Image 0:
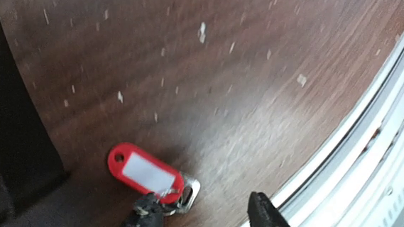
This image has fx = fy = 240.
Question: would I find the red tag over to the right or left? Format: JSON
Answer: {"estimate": "left"}

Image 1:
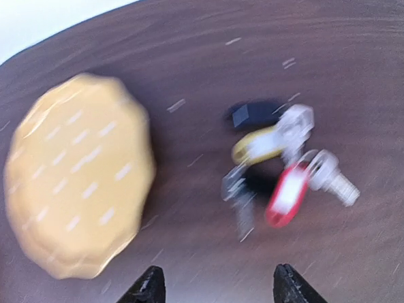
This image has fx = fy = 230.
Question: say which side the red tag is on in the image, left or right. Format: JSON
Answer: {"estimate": "right"}

